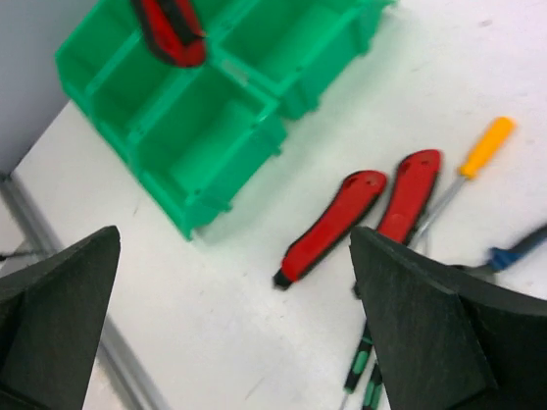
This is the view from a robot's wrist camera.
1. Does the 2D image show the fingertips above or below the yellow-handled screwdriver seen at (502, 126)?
Below.
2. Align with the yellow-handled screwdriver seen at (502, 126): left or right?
Right.
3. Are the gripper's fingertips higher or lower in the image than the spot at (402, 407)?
Higher.
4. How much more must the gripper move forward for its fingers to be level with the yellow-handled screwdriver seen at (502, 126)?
0.188 metres.
